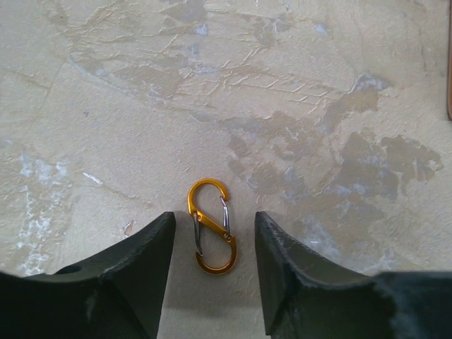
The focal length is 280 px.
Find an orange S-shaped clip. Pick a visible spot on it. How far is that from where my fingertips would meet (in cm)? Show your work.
Where the fingertips would meet: pixel (214, 218), depth ≈ 14.8 cm
Orange S-shaped clip: pixel (200, 218), depth ≈ 15.2 cm
Forward = object depth - fingertip depth = 15.2 - 14.8 = 0.4 cm
Right of the fingertips ≈ -0.8 cm
Down from the fingertips ≈ 0.1 cm
Distance = √(forward² + right² + down²) = √(0.4² + (-0.8)² + 0.1²) = 0.9 cm
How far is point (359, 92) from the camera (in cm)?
16.8
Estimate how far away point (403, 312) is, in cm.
3.1
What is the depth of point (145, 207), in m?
0.154
